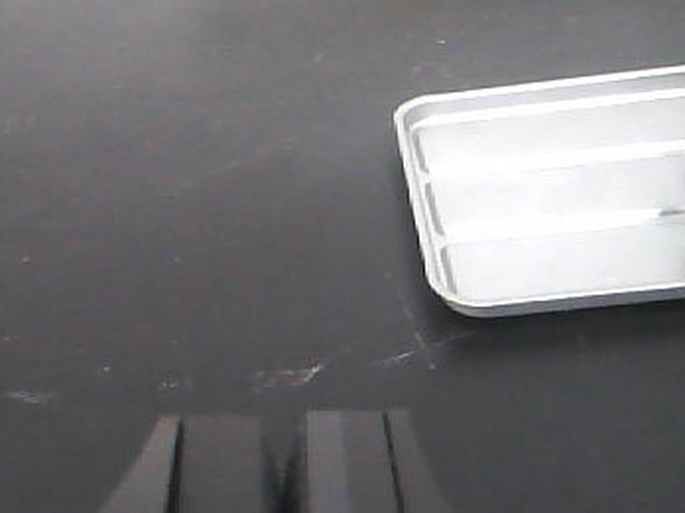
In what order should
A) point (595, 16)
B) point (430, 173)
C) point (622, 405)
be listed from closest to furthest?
point (622, 405)
point (430, 173)
point (595, 16)

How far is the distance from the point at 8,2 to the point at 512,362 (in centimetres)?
46.4

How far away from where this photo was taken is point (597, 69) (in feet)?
1.558

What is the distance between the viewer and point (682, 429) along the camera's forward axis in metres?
0.296

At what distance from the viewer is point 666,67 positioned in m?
0.470

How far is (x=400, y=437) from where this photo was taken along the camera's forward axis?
109 mm

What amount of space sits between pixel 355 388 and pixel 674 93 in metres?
0.223

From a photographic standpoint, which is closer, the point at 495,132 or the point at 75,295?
the point at 75,295

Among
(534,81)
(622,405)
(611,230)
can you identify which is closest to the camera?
(622,405)

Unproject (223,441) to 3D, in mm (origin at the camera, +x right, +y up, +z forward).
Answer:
(-13, -21, 109)

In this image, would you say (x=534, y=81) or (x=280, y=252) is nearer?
(x=280, y=252)

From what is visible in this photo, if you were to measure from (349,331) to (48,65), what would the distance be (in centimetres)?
30.0

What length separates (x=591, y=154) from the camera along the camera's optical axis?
0.414 meters

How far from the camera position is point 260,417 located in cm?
31.4

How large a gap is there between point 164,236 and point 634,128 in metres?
0.207

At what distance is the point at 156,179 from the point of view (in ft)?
1.436

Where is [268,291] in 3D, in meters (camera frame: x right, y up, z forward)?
(-0.028, -0.014, 0.366)

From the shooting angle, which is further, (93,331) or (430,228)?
(430,228)

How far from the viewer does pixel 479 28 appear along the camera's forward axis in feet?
1.724

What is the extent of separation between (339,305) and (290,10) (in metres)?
0.275

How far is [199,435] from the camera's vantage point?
0.359 ft

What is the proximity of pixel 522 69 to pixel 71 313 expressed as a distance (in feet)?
0.828

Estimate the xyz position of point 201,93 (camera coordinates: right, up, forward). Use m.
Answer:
(-0.073, 0.085, 0.500)
